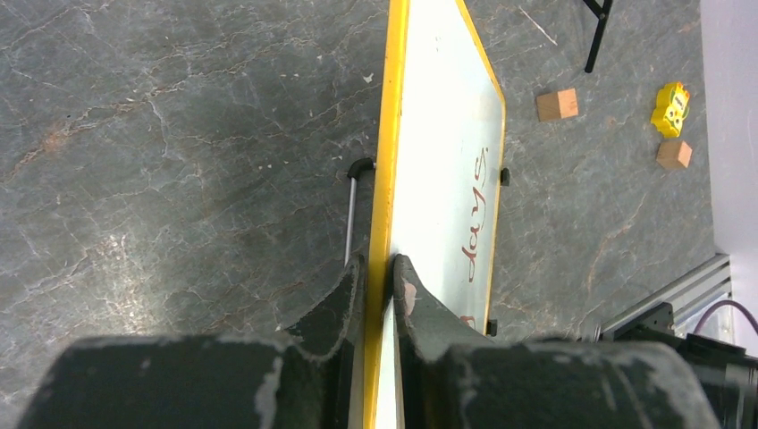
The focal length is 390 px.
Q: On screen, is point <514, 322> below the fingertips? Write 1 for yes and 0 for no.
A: 1
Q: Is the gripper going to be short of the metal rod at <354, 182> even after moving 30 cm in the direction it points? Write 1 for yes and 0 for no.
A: 0
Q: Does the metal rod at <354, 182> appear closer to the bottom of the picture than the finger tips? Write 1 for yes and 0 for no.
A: 0
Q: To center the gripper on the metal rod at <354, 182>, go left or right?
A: left
